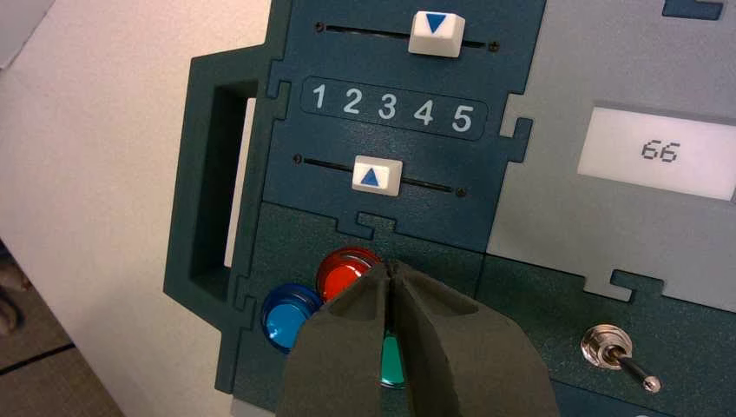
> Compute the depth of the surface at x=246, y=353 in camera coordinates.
17.6 cm
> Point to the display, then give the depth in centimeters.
x=663, y=154, 13.0 cm
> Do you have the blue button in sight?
yes
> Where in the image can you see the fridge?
no fridge in this image
